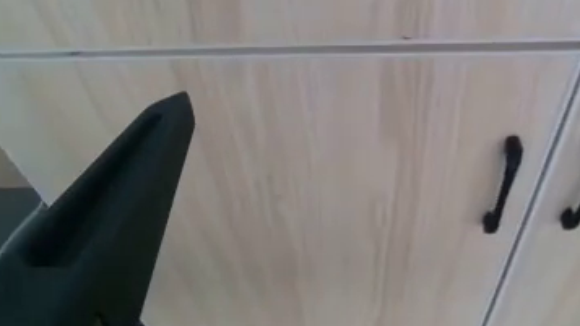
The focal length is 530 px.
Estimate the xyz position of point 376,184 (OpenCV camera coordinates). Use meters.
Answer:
(0.085, 0.021, 0.518)

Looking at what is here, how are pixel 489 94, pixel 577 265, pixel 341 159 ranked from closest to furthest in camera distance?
pixel 489 94 < pixel 341 159 < pixel 577 265

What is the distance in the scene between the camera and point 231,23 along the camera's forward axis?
362 millimetres

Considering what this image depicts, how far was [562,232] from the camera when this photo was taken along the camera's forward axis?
0.576 metres

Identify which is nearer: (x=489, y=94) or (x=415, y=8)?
(x=415, y=8)

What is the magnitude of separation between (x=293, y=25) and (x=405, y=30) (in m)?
0.077

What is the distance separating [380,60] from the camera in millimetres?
385

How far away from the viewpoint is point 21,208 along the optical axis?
1.356 m

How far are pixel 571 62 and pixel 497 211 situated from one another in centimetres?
19.7

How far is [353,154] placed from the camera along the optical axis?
1.581ft

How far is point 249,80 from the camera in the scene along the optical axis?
1.341 ft

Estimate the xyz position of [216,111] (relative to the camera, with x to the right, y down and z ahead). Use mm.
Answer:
(-57, -42, 440)

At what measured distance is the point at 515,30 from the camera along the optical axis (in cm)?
35.5

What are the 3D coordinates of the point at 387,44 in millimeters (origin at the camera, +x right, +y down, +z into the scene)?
(70, -84, 371)

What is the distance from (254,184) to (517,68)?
0.265 m

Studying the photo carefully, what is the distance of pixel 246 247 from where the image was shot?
625 millimetres

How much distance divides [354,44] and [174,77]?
0.451ft

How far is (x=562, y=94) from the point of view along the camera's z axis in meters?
0.408

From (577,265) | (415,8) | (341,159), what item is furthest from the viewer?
(577,265)

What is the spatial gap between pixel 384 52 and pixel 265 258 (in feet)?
1.148

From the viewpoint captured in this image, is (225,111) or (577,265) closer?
(225,111)

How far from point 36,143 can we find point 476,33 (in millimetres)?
377
